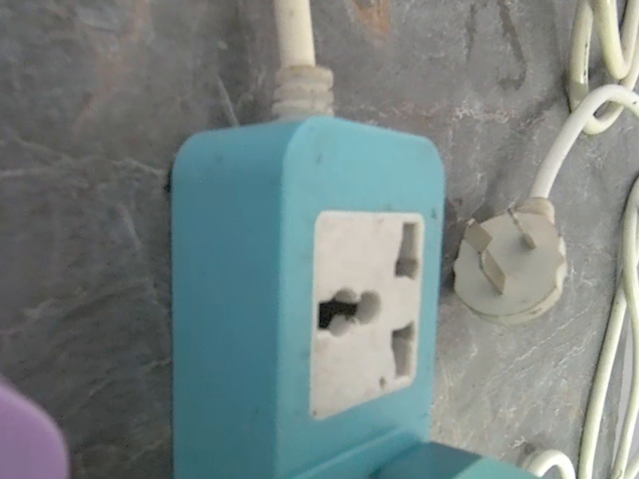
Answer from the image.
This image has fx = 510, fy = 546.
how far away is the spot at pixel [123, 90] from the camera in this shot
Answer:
Roughly 8.9 cm from the viewpoint.
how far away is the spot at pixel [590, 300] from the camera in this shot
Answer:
Roughly 30.7 cm from the viewpoint.
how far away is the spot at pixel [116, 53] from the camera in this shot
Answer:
Roughly 8.8 cm from the viewpoint.
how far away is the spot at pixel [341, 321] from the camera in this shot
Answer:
Roughly 9.2 cm from the viewpoint.
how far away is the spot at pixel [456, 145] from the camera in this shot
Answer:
Roughly 18.0 cm from the viewpoint.
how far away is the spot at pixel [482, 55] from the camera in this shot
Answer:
Roughly 19.0 cm from the viewpoint.
